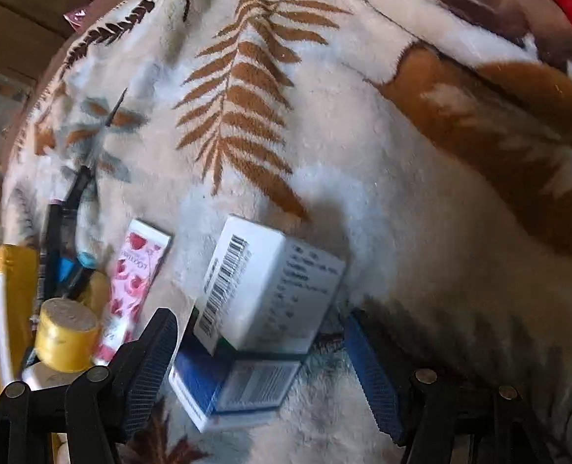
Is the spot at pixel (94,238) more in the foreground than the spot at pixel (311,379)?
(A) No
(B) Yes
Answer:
A
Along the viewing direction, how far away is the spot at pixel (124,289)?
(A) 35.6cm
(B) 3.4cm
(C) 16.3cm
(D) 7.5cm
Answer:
C
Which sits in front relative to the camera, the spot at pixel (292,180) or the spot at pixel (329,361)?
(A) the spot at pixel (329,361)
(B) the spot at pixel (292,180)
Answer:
A
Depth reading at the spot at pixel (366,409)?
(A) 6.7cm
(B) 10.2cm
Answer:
B
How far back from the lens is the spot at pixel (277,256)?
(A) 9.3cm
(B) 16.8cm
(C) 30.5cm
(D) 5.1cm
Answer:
A
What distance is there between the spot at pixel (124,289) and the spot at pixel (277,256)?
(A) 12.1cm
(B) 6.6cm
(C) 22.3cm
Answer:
A
